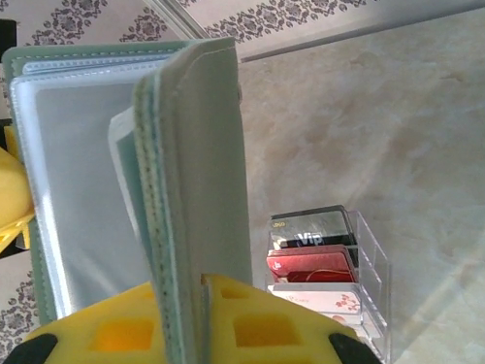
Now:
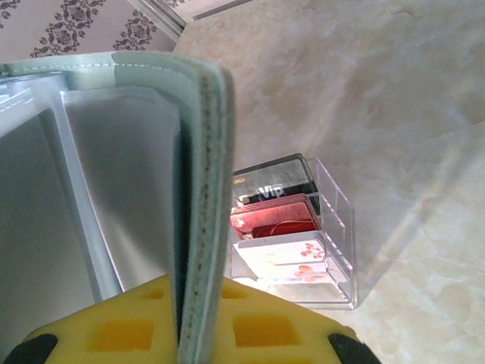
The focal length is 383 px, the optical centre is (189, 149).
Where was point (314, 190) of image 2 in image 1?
[353, 243]
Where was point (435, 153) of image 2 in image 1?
[478, 220]
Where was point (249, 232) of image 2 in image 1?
[285, 276]
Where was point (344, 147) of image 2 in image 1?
[385, 202]
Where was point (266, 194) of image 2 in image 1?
[304, 241]
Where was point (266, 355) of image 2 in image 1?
on the gripper
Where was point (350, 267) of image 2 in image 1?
[385, 323]
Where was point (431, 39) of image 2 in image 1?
[479, 107]
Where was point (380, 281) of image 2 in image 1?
[415, 342]
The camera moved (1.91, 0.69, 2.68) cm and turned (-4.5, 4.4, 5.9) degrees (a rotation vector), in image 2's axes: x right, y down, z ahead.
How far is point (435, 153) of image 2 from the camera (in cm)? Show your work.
Match in image 1: (478, 220)
Lens distortion: small
Without the rotation = (478, 220) rotated by (4.5, -4.4, -5.9) degrees = (436, 160)
Shift in y = 160 - 153 = 7 px, too small to triangulate
Estimated depth ≈ 33.1 cm
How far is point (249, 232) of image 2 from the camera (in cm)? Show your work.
Match in image 1: (285, 276)
Lens distortion: small
Without the rotation = (285, 276) rotated by (4.5, -4.4, -5.9) degrees = (263, 233)
Shift in x = 263 - 249 = 14 px
Pixels from centre = 263 - 189 = 74 px
Depth = (focal length * move right - pixels from centre * move ahead) / shift = (383 * 1.91 - 74 * 2.68) / 14 = (731.53 - 198.32) / 14 = 533.21 / 14 = 38.1 cm
